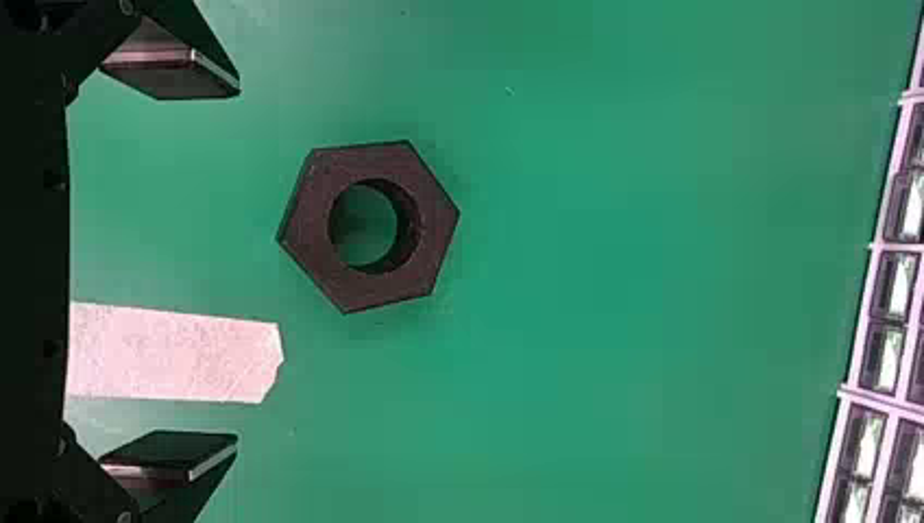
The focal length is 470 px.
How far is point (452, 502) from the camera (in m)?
0.337
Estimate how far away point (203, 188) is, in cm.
26.6
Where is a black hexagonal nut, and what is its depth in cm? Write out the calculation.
Position in the image: (386, 168)
Edges: (338, 308), (398, 142)
Apparent size = √((398 − 338)² + (308 − 142)²) = 177 px
Physical size ≈ 9.4 cm
Distance from the camera = focal length × physical size / apparent size = 470 × 9.4 / 177 = 25.0 cm
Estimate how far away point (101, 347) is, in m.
0.250
